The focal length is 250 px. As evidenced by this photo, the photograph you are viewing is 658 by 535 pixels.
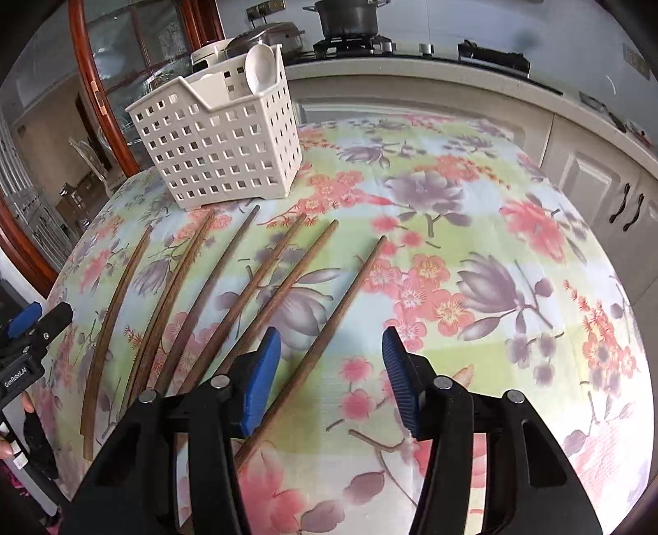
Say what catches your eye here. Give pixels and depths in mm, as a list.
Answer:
- white spoon (259, 68): 186 mm

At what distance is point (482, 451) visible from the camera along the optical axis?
0.295 feet

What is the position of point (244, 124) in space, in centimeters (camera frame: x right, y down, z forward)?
(-7.2, -12.2, 17.7)

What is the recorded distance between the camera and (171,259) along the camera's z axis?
0.703 feet

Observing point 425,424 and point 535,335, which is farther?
point 535,335

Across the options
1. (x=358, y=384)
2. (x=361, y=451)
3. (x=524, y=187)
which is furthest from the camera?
(x=524, y=187)

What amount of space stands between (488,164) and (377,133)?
162mm

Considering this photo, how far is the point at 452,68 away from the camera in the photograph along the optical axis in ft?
1.121

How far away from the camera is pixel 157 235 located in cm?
24.8

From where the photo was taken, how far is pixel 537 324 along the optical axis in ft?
0.412

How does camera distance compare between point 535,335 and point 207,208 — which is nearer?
point 535,335

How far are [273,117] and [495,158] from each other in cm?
27.5

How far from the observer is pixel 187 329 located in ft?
0.519

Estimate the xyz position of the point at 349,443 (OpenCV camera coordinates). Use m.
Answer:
(0.009, 0.087, 0.108)

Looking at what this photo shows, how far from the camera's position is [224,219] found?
23.7cm

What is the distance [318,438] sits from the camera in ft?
0.365

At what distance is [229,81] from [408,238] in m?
0.247

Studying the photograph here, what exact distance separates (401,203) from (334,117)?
53.6 centimetres
